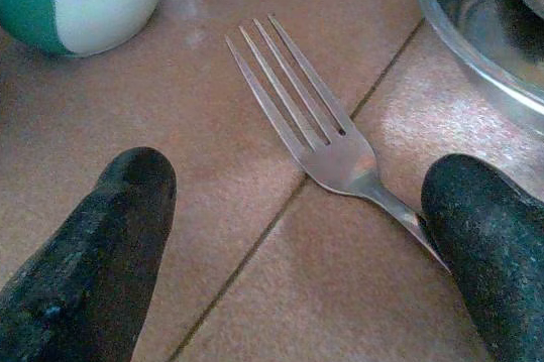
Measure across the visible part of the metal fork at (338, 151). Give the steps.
Actual size ≈ 2.2 cm
Edges: (308, 174), (362, 135)
Apparent size = sqrt((362 - 308)^2 + (174 - 135)^2) = 67 px
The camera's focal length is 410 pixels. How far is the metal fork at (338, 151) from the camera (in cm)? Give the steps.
Depth = focal length * actual size / apparent size = 410 * 2.2 / 67 = 13.5 cm
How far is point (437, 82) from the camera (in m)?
0.136
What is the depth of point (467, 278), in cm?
8.0
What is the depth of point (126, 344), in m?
0.071
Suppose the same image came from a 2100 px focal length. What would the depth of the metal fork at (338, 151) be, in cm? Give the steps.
Depth = focal length * actual size / apparent size = 2100 * 2.2 / 67 = 69.0 cm
